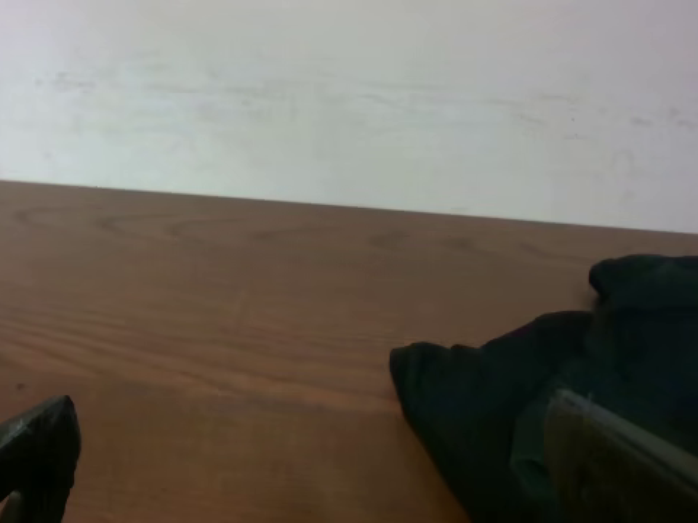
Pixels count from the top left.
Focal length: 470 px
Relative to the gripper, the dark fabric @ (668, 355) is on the right.
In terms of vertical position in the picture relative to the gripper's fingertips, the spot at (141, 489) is further down.
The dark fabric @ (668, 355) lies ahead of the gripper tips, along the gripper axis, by 177 millimeters.
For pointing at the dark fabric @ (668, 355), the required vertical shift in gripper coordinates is down.
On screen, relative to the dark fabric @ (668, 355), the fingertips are lower.
